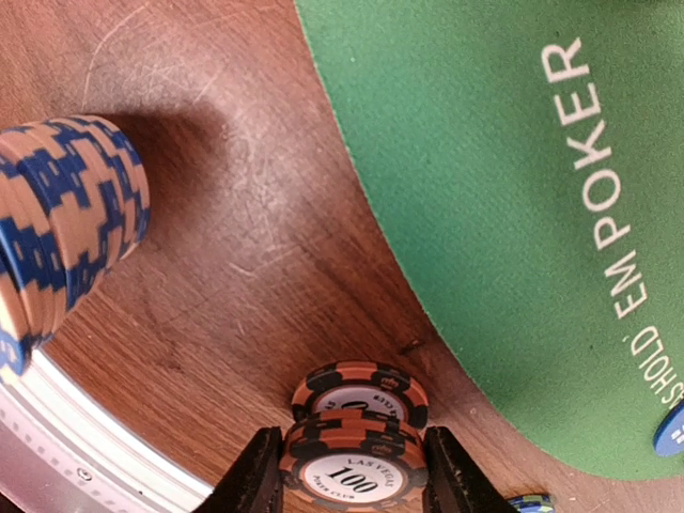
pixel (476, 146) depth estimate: 65 millimetres
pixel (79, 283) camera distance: 52 millimetres
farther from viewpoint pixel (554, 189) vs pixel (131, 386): pixel (131, 386)
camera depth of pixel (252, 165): 72 millimetres
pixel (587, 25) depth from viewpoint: 51 millimetres
